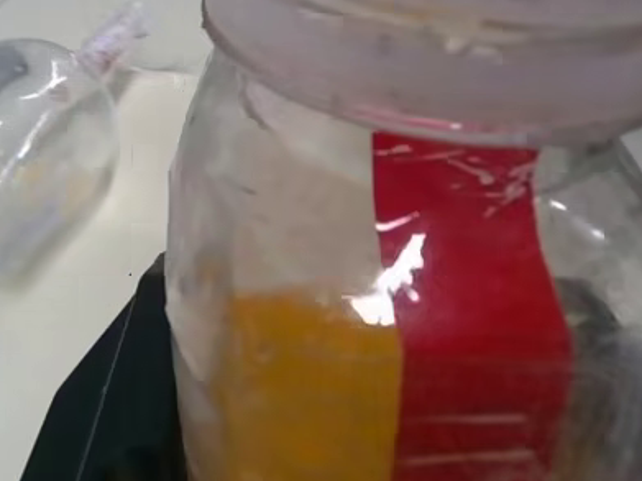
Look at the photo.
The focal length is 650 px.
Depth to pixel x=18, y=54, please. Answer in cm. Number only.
23.9
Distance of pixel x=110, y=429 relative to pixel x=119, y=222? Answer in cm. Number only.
21.7
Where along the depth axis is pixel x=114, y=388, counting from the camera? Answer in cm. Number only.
6.6
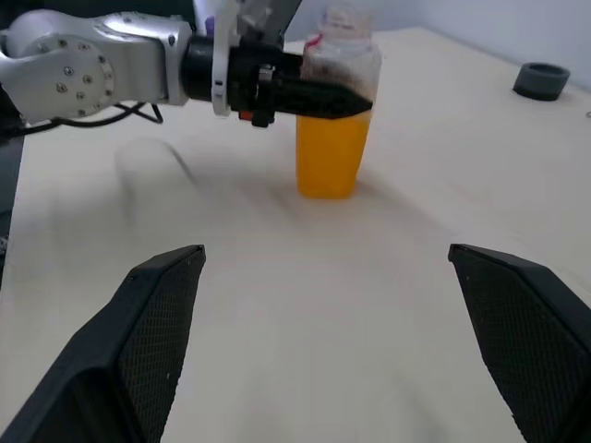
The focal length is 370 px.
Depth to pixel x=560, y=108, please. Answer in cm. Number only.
51.6
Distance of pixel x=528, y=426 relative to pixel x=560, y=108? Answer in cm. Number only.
59.9
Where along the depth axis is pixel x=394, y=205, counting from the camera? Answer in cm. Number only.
34.3
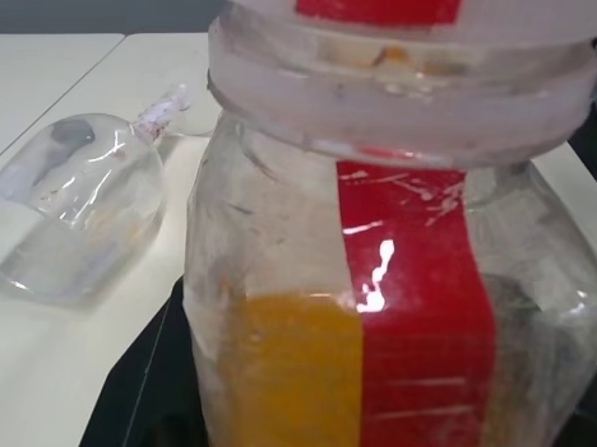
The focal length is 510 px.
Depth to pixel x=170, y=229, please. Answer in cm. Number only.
28.6
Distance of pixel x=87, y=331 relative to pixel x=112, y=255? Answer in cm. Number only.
4.7
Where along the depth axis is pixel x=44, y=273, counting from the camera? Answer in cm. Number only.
24.3
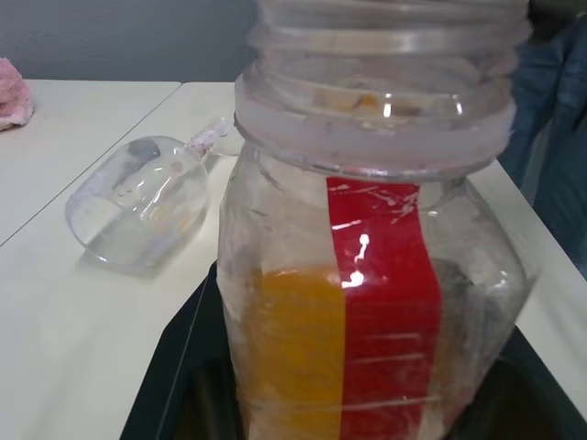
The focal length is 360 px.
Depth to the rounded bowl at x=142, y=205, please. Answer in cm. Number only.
24.6
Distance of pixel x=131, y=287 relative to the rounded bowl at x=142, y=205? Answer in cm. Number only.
5.5
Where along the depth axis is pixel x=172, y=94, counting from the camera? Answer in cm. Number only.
52.5
